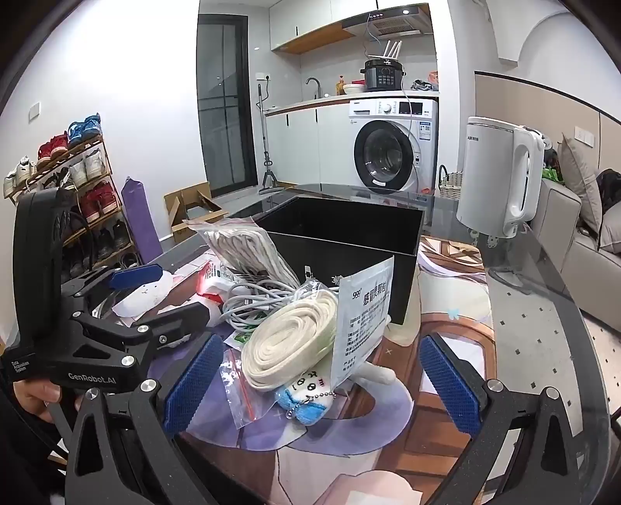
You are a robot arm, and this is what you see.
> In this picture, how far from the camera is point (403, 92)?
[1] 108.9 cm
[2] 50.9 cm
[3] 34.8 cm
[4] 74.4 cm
[1]
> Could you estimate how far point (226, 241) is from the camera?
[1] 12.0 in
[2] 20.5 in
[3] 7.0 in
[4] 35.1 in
[3]
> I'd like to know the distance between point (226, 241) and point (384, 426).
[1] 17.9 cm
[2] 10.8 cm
[1]
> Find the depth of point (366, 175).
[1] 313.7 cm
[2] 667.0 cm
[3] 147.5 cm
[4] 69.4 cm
[3]
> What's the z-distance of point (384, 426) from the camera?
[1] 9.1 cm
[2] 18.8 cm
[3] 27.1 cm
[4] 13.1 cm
[4]
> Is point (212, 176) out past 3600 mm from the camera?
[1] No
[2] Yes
[1]
